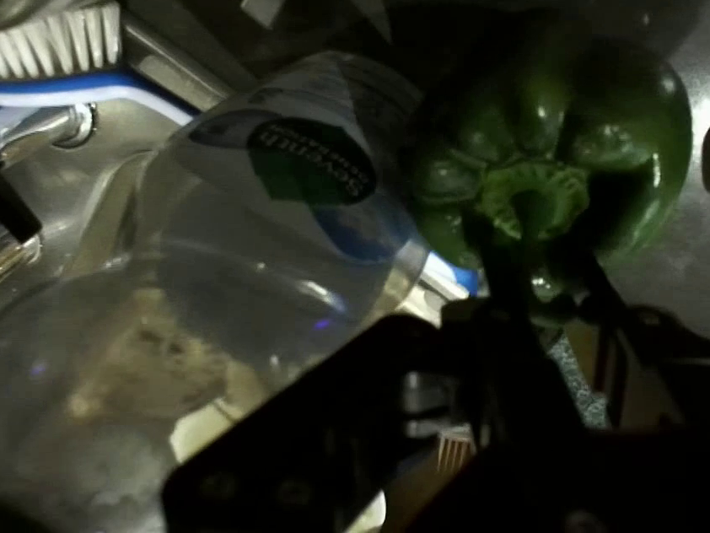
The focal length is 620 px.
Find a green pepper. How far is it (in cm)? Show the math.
Pixel: (551, 158)
Edge pixels: (510, 247), (597, 37)
Apparent span = sqrt((597 - 510)^2 + (247 - 37)^2) = 227 px
True span: about 6.3 cm
Depth = focal length * true span / apparent span = 620 * 6.3 / 227 = 17.2 cm
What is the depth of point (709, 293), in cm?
29.1
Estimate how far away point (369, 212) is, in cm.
18.2
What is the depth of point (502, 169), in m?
0.167
